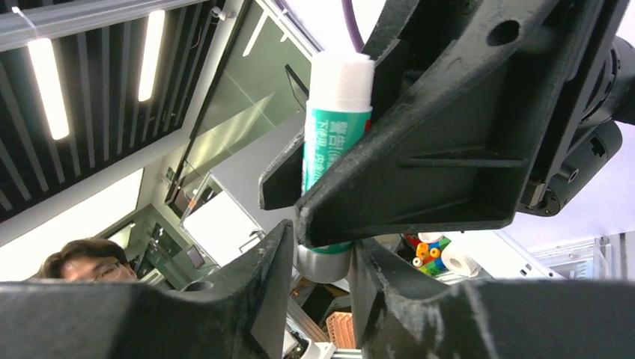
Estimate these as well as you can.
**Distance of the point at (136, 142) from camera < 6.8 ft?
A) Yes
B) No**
B

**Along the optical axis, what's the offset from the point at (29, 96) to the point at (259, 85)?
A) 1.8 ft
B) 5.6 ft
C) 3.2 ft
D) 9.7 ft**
C

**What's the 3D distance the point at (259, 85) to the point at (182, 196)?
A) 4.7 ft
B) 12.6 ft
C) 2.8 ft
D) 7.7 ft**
D

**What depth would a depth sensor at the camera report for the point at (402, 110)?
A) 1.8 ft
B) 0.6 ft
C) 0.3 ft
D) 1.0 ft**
C

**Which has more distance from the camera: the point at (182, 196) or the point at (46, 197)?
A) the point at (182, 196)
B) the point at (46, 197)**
A

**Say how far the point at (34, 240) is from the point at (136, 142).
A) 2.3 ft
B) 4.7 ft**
B

